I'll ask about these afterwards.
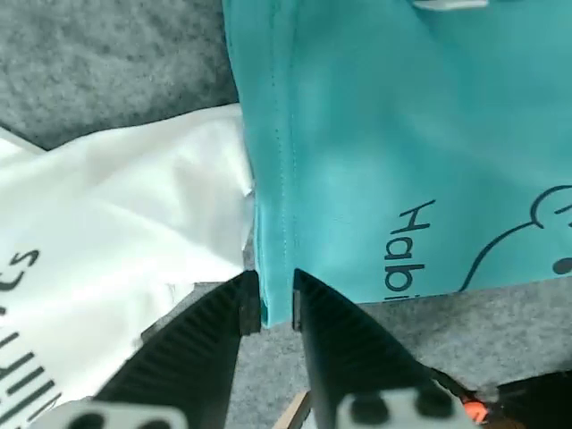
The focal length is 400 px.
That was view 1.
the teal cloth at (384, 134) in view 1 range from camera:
15 cm.
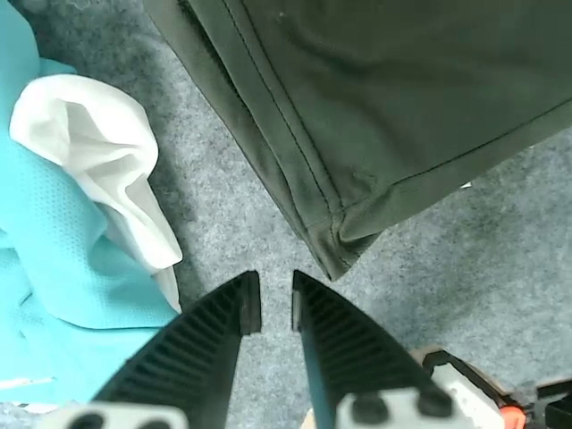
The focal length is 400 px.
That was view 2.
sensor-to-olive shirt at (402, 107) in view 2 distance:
18 cm.
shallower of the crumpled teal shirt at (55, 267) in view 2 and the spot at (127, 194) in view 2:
The crumpled teal shirt at (55, 267) in view 2.
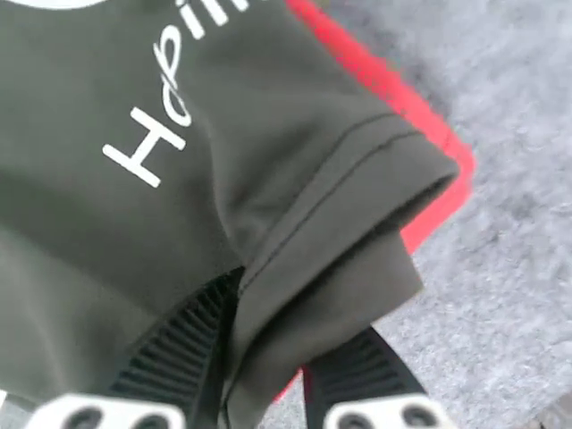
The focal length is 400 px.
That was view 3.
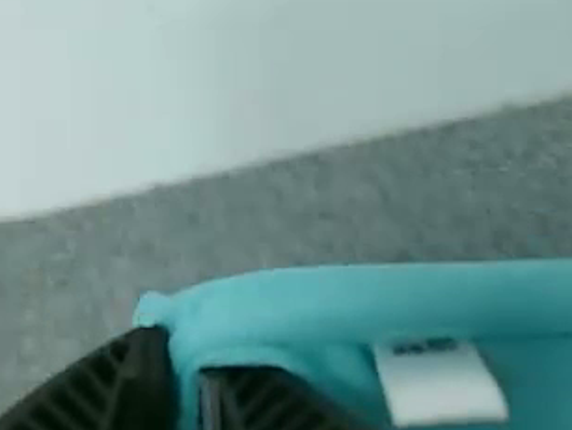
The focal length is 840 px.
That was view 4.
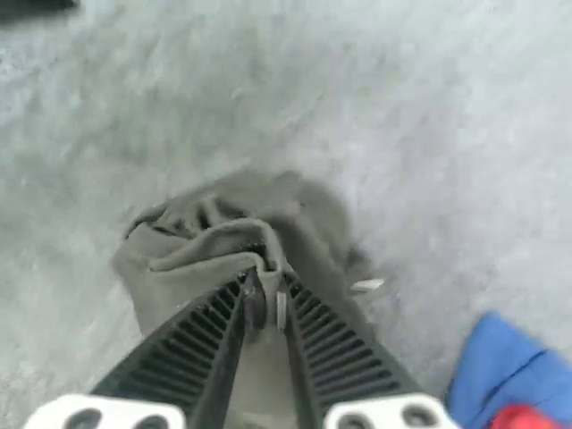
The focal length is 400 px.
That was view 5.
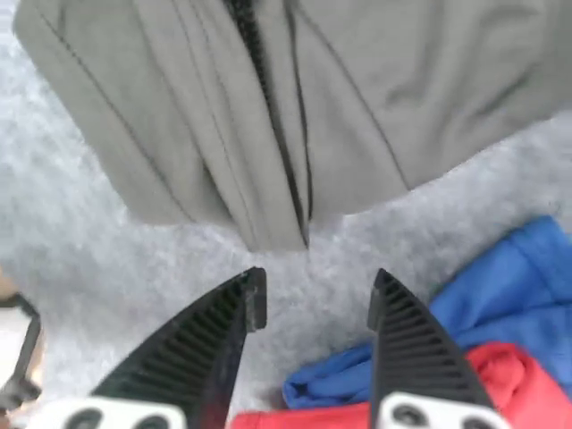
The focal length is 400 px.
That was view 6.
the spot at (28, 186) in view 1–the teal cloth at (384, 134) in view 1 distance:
13 cm.
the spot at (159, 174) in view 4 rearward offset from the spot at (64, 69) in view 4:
7 cm.
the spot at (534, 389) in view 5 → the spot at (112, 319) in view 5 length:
25 cm.
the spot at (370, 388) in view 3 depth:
8 cm.
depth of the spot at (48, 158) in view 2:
12 cm.
